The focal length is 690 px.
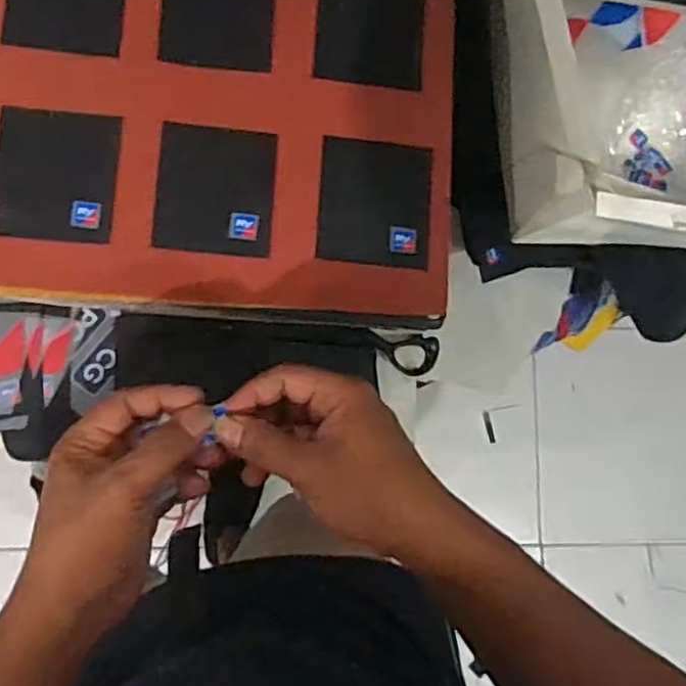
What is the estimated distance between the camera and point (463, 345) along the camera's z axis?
87.5cm

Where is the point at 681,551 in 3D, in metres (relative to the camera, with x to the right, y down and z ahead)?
(0.632, 0.385, 1.435)

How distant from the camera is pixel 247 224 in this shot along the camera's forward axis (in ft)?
1.703

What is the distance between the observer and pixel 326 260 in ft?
1.759

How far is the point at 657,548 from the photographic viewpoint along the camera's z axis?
142.9 centimetres

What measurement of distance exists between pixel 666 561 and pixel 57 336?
1.253m

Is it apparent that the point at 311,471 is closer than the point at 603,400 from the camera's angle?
Yes

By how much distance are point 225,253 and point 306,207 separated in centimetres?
7.3

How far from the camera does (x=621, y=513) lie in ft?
4.669

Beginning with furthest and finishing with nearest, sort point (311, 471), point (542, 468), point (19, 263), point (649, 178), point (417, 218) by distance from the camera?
point (542, 468)
point (649, 178)
point (417, 218)
point (19, 263)
point (311, 471)

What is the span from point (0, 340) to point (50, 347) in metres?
0.045

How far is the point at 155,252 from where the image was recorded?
1.669 feet

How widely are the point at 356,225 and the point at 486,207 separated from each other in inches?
9.15

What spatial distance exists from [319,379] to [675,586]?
128.5cm

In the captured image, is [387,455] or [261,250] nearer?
[387,455]

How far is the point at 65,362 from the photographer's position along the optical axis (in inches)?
24.67

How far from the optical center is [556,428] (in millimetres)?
1379

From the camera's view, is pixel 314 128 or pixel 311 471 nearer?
pixel 311 471

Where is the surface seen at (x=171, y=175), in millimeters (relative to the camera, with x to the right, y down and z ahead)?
(-132, -129, 510)

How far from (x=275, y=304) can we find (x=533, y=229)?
0.795ft

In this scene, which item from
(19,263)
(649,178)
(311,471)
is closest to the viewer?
(311,471)

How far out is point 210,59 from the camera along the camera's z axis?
0.512 metres

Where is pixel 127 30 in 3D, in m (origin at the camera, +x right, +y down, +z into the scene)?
(-0.168, -0.244, 0.504)
